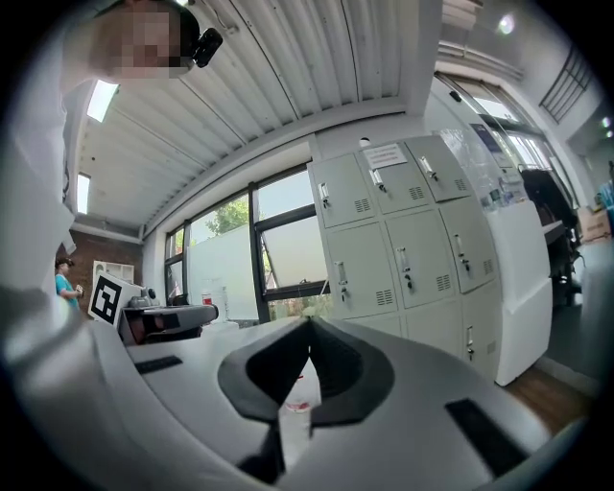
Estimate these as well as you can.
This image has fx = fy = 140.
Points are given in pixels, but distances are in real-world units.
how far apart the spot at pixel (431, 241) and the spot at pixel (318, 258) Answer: about 113.1 cm
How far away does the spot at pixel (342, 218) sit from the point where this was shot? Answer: about 70.7 cm
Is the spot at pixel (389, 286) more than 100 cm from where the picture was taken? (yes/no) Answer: no
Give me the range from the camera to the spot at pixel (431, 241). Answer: about 55.1 cm
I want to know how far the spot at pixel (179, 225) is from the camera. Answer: about 242.9 cm
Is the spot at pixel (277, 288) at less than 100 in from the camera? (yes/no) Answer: yes
